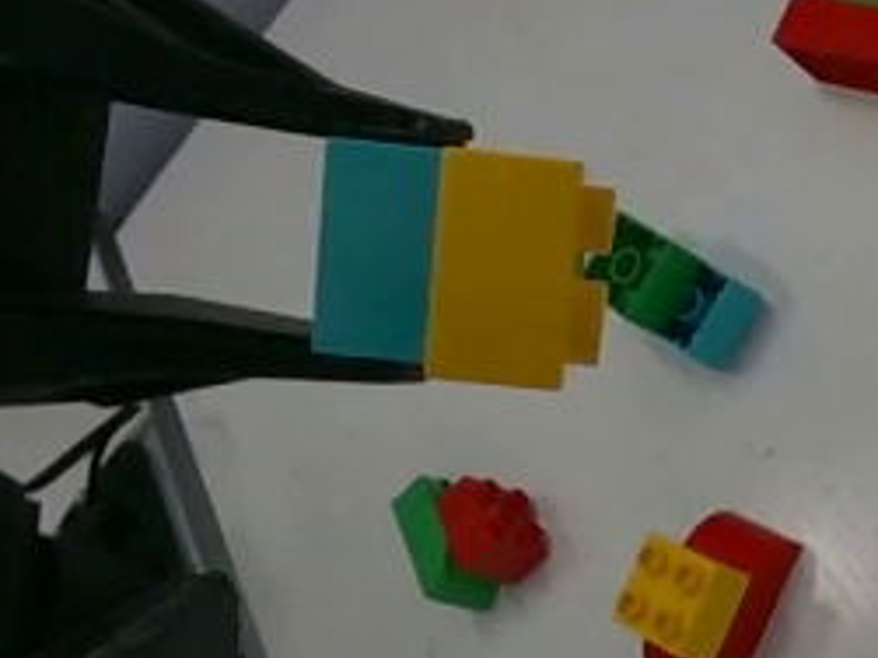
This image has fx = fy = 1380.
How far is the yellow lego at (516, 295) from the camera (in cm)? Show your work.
Actual size: about 3.1 cm
Edges: (508, 382), (531, 159)
Size in the image = sqrt((531 - 508)^2 + (382 - 159)^2) = 224 px
Distance = focal length * actual size / size in the image = 1380 * 3.1 / 224 = 19.1 cm
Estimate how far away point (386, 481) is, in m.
0.592
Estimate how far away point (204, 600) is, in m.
0.137
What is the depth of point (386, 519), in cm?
58.5
